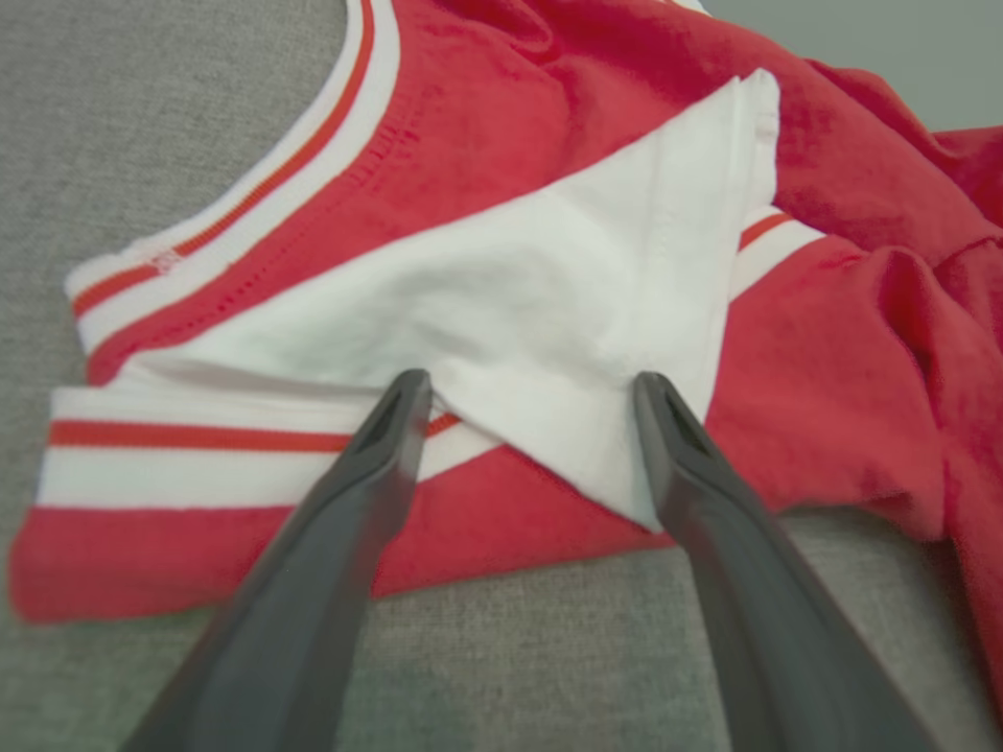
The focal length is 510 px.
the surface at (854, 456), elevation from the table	19 millimeters
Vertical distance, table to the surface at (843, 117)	36 millimeters
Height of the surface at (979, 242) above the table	35 millimeters
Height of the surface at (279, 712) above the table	20 millimeters
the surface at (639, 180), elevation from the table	21 millimeters
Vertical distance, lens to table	90 millimeters
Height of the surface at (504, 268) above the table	18 millimeters
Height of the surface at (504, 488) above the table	0 millimeters
